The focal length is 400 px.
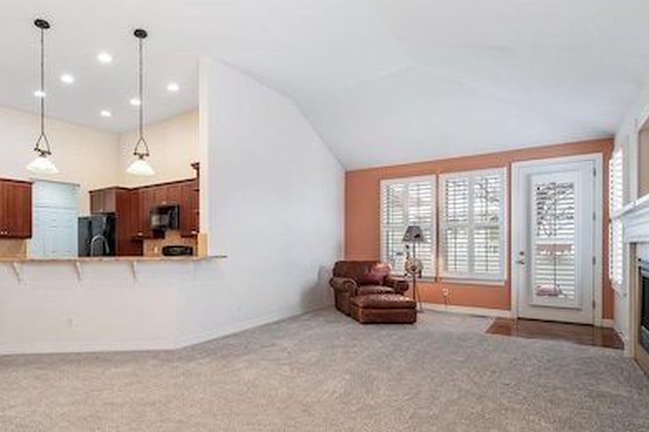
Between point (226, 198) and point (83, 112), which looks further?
point (83, 112)

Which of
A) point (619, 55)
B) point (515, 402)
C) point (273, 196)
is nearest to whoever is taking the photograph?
point (515, 402)

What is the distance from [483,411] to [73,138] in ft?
25.4

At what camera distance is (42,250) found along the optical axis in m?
6.53

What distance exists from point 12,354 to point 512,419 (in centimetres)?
467

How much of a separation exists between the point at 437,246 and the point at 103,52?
618 centimetres

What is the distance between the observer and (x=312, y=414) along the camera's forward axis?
110 inches

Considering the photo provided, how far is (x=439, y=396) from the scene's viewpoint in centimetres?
331

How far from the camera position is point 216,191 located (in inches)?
196

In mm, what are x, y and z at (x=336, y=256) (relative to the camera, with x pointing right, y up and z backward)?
(125, -832, -8196)

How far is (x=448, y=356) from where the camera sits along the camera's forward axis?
14.8ft

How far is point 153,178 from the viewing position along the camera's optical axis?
7589mm

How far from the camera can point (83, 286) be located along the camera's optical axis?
408 centimetres

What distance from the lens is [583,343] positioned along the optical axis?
5370 millimetres

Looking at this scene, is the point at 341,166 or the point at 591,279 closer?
the point at 591,279

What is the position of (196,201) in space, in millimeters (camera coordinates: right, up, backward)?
(-2186, 230, -6414)

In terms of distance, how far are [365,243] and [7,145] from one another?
679cm

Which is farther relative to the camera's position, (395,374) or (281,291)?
(281,291)

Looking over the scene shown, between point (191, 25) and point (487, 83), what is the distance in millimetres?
3745

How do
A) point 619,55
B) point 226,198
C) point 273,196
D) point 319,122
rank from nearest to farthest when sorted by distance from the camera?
point 619,55 → point 226,198 → point 273,196 → point 319,122

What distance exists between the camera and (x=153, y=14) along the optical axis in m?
3.90

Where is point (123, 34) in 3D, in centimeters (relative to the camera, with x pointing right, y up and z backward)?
(-226, 202, -420)

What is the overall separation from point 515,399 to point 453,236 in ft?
14.8
